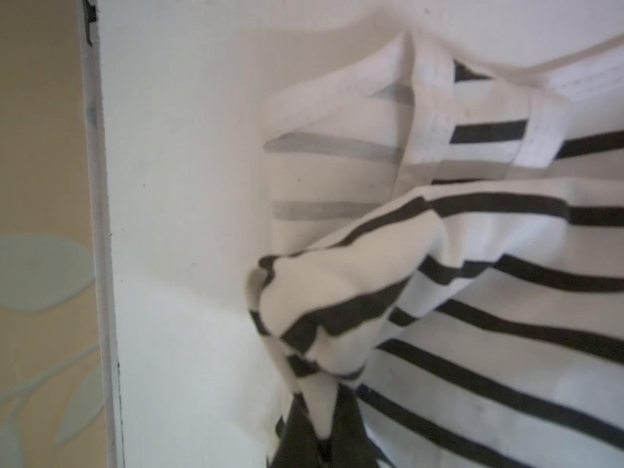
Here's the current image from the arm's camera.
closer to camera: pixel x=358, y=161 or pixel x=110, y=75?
pixel x=358, y=161
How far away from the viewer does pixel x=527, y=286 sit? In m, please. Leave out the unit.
0.073
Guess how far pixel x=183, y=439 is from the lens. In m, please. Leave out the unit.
0.147
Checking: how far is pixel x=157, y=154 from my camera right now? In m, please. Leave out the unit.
0.130
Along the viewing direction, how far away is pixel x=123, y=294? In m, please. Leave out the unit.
0.145
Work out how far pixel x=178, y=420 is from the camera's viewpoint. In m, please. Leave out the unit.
0.146
